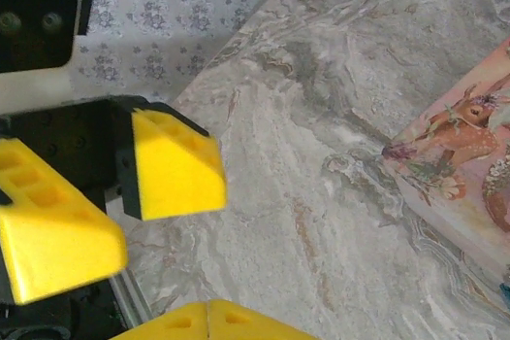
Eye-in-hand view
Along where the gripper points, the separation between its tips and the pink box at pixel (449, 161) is 171 millimeters.
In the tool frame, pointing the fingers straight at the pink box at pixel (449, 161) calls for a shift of 171 millimeters to the right and 30 millimeters down.
